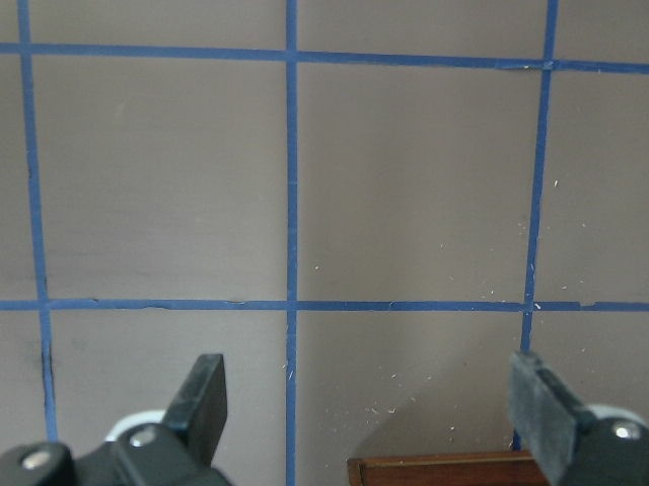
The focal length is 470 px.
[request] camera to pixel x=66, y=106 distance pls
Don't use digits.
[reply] forty-three centimetres
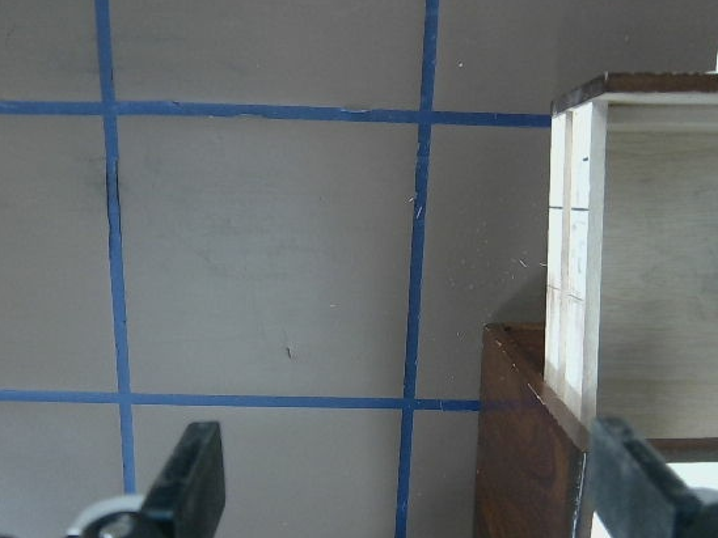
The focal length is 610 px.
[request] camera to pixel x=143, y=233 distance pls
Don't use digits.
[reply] forty-eight centimetres
